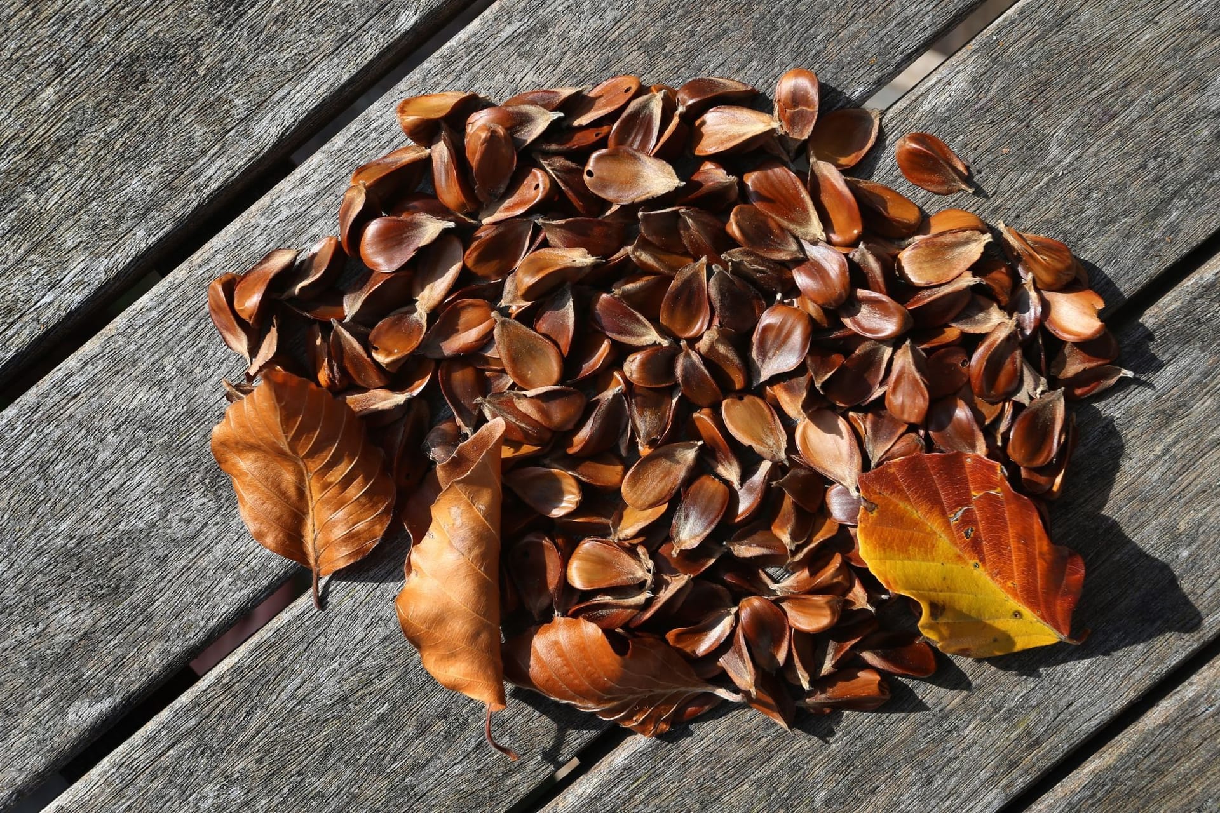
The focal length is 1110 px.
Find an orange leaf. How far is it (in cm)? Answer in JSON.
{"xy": [460, 574], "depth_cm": 21.1}
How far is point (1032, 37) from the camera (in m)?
0.222
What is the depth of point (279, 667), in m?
0.227
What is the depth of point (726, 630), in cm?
21.8
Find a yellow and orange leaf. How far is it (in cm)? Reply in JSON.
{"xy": [966, 555], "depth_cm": 21.3}
